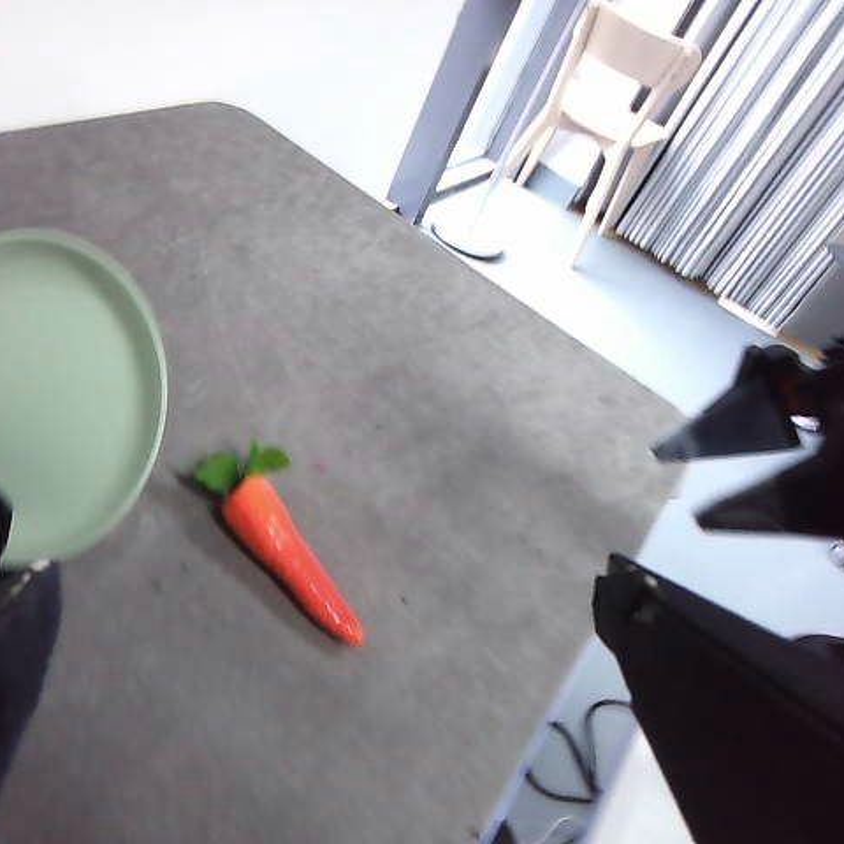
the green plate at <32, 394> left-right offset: Left 19.5 cm
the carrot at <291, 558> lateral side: Left
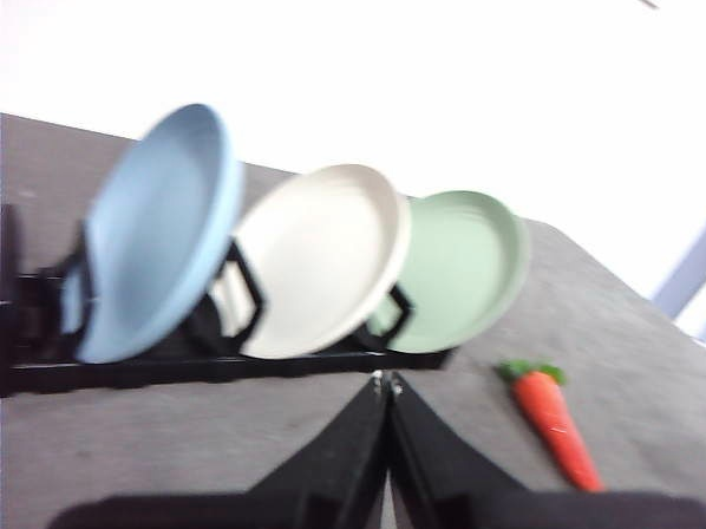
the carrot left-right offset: Right 16.7 cm
